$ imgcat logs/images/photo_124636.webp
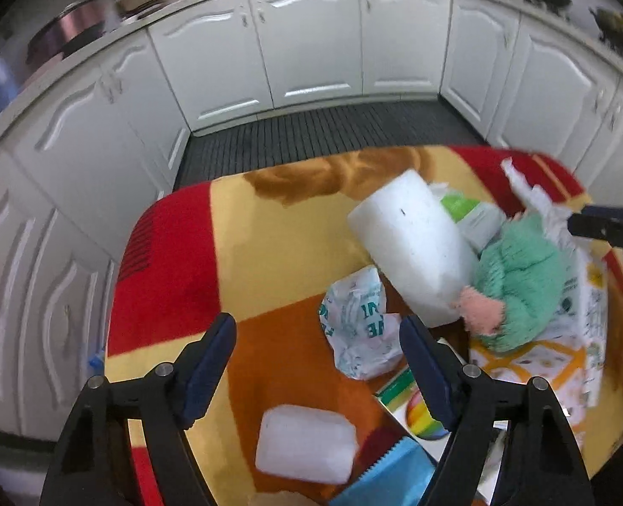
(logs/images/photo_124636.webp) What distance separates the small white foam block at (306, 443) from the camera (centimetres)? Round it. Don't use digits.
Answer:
eight centimetres
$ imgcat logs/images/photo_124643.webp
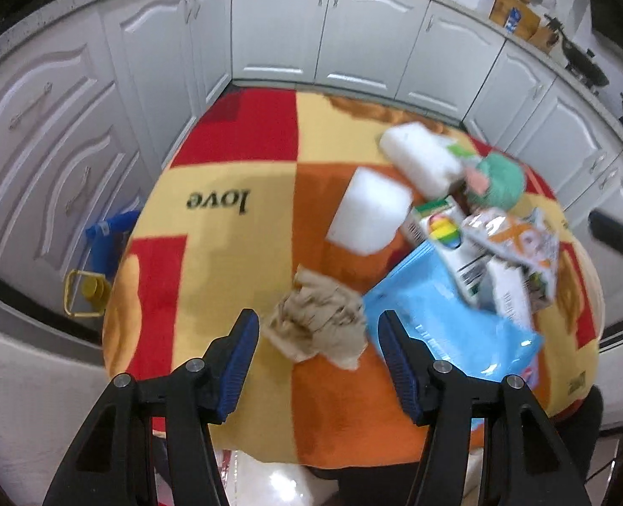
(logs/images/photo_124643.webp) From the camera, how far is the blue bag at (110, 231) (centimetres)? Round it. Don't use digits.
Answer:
forty-one centimetres
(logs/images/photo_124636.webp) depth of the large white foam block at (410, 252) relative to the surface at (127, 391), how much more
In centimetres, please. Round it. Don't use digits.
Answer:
seven centimetres
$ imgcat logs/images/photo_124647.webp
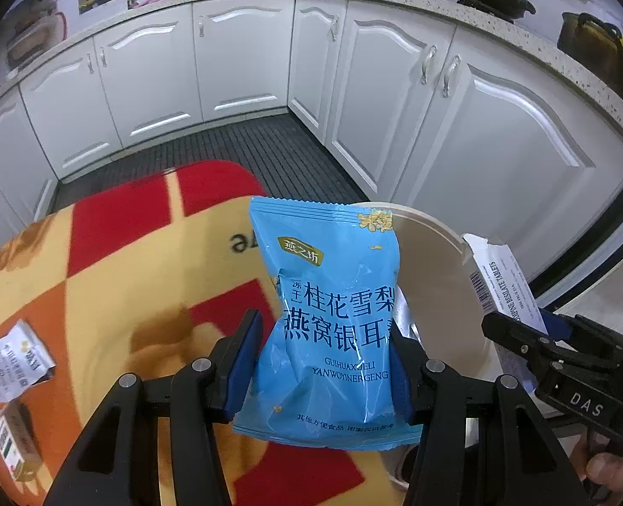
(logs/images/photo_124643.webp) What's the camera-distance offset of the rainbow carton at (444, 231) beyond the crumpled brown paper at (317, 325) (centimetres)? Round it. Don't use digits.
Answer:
five centimetres
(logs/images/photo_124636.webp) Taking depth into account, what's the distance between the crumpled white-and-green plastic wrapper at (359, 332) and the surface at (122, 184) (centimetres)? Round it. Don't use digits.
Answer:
seventy-eight centimetres
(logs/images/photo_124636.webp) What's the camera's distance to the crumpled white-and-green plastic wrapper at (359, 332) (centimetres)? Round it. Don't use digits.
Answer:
fourteen centimetres
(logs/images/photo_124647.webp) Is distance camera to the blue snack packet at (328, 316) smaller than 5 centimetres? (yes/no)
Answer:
no
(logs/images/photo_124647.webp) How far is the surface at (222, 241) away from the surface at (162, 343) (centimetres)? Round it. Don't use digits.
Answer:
nine centimetres
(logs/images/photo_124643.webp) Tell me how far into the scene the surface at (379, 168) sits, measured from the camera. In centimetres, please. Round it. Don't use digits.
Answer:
twenty-four centimetres
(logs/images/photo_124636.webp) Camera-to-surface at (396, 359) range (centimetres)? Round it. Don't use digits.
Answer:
thirteen centimetres
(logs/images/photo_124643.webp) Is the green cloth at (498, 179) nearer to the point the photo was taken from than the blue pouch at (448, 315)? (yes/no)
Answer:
no
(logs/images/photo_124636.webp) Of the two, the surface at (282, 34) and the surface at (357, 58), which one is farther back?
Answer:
the surface at (357, 58)
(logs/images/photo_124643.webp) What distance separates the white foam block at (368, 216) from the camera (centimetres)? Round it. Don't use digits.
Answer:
sixteen centimetres
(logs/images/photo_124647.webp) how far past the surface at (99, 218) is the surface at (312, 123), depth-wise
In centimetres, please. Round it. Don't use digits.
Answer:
eighty-eight centimetres
